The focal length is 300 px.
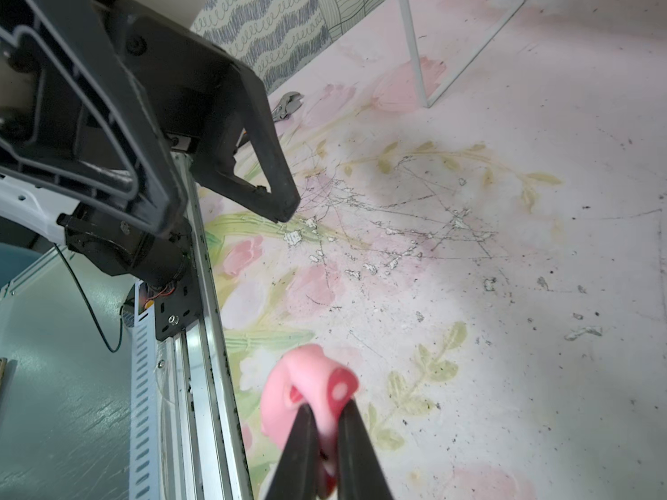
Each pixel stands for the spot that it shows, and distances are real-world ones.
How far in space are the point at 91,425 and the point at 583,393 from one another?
51.5cm

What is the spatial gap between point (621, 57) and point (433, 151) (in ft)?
0.65

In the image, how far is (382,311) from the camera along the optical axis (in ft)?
0.96

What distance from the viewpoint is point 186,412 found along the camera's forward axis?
32.8cm

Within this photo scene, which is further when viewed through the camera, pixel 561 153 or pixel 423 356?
pixel 561 153

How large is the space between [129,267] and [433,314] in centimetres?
36.6

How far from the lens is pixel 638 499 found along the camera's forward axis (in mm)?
180

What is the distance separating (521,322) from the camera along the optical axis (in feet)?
0.80

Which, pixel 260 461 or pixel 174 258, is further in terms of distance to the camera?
pixel 174 258

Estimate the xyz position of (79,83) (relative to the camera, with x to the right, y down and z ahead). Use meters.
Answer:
(-0.076, -0.047, 0.087)

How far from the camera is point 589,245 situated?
25.0cm

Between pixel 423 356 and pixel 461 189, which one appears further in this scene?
pixel 461 189

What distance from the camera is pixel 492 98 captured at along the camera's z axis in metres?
0.36

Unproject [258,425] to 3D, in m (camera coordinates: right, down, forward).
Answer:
(-0.073, 0.157, 0.289)

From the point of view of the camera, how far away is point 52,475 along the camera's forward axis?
1.170ft

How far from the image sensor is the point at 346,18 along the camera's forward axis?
24.39 inches

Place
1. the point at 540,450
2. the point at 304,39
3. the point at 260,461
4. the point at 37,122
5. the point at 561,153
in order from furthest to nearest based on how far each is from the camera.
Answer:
1. the point at 304,39
2. the point at 561,153
3. the point at 260,461
4. the point at 540,450
5. the point at 37,122

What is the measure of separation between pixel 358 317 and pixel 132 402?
30.1 centimetres

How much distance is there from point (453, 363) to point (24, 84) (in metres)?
0.29

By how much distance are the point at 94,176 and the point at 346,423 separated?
0.361 feet

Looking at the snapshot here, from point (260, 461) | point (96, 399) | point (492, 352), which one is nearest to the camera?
point (492, 352)

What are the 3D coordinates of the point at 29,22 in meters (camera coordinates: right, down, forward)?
(-0.092, -0.064, 0.087)

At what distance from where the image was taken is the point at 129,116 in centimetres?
8.6
